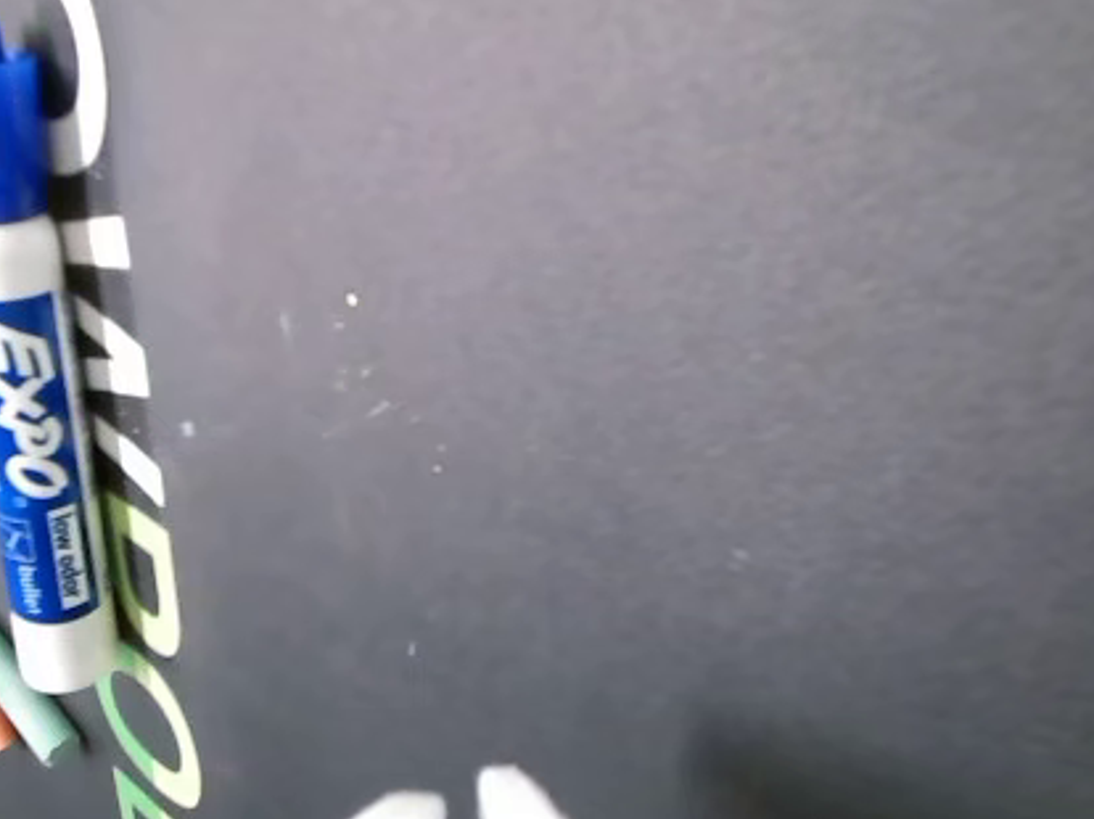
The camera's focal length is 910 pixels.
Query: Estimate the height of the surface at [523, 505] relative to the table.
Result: 0.0 inches
